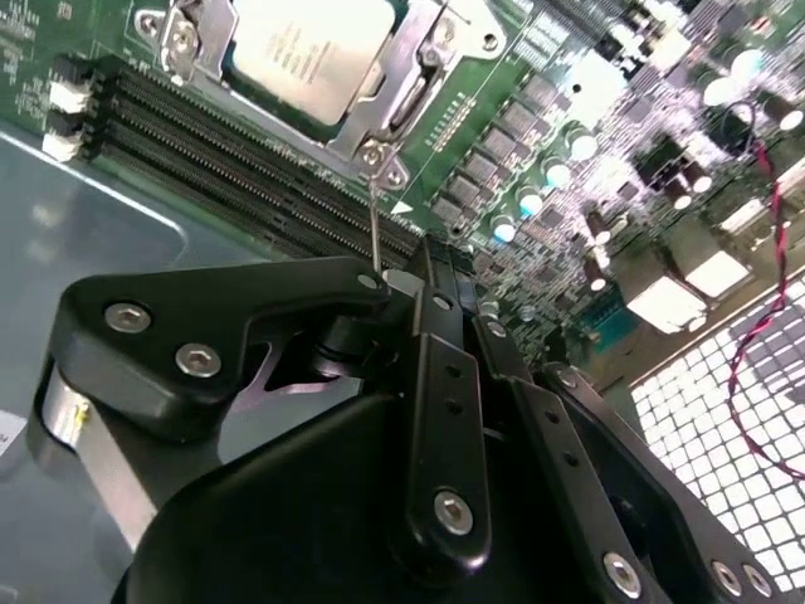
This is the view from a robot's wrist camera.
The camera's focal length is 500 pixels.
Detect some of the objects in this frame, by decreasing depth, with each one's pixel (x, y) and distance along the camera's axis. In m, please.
- cylindrical capacitor: [527, 313], 0.219 m
- cylindrical capacitor: [593, 272], 0.196 m
- cylindrical capacitor: [503, 228], 0.186 m
- cylindrical capacitor: [599, 229], 0.181 m
- cylindrical capacitor: [530, 199], 0.178 m
- black memory slot: [135, 98], 0.173 m
- cylindrical capacitor: [555, 173], 0.171 m
- cylindrical capacitor: [676, 190], 0.169 m
- cylindrical capacitor: [698, 180], 0.164 m
- cylindrical capacitor: [580, 142], 0.163 m
- cylindrical capacitor: [786, 115], 0.150 m
- cylindrical capacitor: [716, 89], 0.149 m
- cylindrical capacitor: [745, 63], 0.145 m

